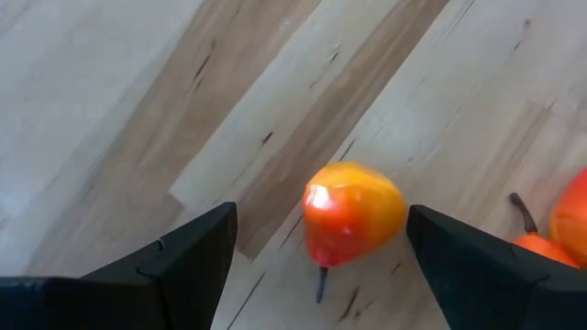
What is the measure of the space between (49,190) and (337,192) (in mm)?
116

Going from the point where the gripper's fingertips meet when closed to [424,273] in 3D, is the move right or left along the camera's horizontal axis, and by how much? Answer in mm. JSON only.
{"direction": "right", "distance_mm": 32}

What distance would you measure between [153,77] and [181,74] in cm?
1.2

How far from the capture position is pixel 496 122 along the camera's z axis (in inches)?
4.35

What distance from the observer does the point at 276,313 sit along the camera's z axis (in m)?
0.106

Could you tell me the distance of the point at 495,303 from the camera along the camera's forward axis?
66mm

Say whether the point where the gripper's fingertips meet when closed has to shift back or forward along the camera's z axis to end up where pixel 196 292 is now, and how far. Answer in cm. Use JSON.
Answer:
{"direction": "back", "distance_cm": 3.6}

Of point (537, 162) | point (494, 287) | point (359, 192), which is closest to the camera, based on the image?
point (494, 287)

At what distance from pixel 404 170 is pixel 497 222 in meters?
0.037

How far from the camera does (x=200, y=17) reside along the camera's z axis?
0.126m

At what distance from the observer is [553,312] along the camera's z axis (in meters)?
0.053

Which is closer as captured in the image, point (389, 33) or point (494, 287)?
point (494, 287)

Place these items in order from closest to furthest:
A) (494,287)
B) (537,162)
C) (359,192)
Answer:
(494,287) < (359,192) < (537,162)

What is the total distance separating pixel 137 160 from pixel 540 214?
15.2cm

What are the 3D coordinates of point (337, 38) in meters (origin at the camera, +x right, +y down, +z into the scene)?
(0.017, -0.052, 0.120)

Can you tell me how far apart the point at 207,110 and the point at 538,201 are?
0.421ft

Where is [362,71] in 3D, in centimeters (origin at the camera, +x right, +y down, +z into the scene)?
(2.7, -3.8, 11.7)

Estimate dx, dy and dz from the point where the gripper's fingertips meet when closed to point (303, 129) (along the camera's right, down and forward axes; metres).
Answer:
(-0.007, -0.034, 0.006)

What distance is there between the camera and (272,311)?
10.6 centimetres

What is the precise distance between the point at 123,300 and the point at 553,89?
150 mm

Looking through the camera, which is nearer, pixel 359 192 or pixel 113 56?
pixel 359 192

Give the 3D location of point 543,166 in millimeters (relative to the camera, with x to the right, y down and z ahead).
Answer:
(91, 0, 107)

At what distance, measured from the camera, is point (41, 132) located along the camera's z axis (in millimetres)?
123

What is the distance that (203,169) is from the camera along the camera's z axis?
0.380ft

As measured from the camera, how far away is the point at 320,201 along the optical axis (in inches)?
3.52

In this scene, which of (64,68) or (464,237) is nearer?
(464,237)

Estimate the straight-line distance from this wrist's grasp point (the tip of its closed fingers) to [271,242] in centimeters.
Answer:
2.1
